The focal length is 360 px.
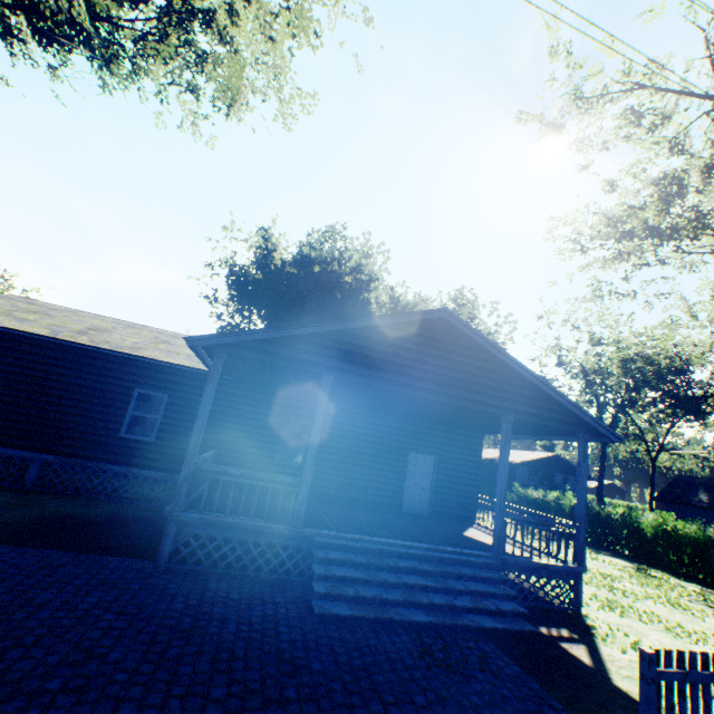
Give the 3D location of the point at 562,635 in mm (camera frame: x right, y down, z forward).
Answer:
(4279, 5787, 7422)

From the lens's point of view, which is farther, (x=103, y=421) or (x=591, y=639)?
(x=103, y=421)

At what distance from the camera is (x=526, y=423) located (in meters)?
10.2

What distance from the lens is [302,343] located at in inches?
336

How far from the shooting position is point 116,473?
11375mm

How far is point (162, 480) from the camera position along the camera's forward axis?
1165cm

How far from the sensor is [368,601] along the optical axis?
727 cm

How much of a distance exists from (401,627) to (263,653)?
2.67m

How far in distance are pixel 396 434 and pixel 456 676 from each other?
28.9 feet

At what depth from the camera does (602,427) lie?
9.63m

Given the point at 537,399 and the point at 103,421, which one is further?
the point at 103,421

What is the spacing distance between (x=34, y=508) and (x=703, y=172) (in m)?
25.4

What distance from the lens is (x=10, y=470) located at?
10.7 meters

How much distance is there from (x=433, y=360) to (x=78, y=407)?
11.2m

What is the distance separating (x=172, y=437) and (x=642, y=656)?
12252 millimetres

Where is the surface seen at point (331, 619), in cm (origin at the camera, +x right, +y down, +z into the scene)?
(-44, 459, 624)

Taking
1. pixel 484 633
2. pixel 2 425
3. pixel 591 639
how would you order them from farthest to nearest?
1. pixel 2 425
2. pixel 591 639
3. pixel 484 633

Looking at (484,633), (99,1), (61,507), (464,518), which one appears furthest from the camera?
(464,518)

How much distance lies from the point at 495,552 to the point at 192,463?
7.40 meters

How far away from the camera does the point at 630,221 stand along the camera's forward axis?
16500 millimetres

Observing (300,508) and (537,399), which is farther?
(537,399)

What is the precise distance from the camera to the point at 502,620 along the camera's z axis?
713 centimetres

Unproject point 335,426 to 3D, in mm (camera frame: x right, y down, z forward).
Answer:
(-813, 2605, 13336)
